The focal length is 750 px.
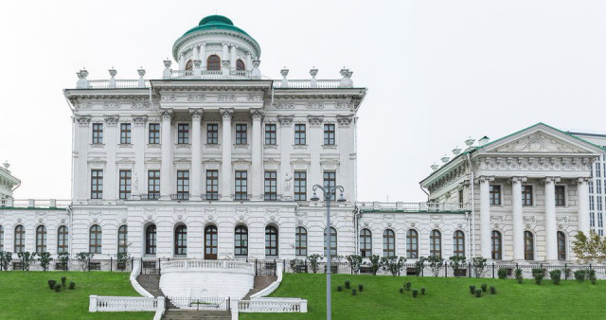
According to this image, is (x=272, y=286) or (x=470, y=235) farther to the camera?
(x=470, y=235)

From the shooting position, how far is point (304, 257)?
2425 inches

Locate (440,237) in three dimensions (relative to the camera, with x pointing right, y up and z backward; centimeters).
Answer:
(1197, -670, -6544)

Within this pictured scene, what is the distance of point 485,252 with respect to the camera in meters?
64.1

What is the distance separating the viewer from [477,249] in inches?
2557

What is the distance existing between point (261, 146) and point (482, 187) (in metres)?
19.2

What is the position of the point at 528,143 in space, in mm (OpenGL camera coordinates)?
(19321, 1418, -64438)

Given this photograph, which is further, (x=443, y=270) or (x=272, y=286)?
(x=443, y=270)

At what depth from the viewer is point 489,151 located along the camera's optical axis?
63.8 meters

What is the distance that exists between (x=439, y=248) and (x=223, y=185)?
64.1ft

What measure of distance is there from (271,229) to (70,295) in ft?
66.0

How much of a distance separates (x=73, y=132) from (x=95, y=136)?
77.4 inches

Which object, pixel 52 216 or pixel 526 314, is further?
pixel 52 216

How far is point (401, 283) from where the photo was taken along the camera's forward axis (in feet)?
163

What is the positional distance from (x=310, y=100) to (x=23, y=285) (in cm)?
2811

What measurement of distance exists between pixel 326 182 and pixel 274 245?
717 centimetres

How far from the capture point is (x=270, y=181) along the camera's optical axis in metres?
64.0

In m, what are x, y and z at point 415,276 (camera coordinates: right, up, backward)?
(7.77, -8.09, -52.12)

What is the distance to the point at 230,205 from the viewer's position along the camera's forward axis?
59719 millimetres

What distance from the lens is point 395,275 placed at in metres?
56.0

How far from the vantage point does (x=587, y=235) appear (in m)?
64.7
